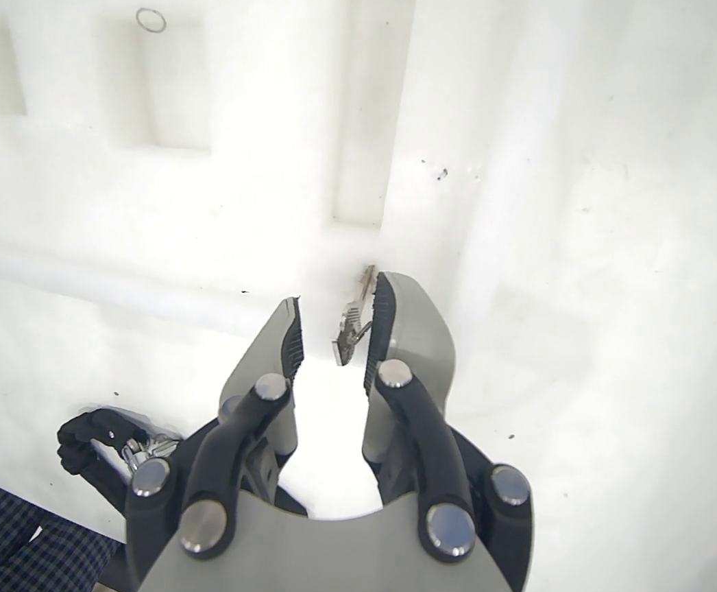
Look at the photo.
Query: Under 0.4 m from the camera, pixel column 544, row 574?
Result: Yep
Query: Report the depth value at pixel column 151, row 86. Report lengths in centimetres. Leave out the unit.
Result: 12.7
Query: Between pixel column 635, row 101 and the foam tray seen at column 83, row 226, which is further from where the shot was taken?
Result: foam tray seen at column 83, row 226
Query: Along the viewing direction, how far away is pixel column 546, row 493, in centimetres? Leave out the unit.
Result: 22.0
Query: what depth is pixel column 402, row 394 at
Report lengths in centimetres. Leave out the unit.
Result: 8.3
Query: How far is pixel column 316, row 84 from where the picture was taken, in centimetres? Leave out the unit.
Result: 11.8
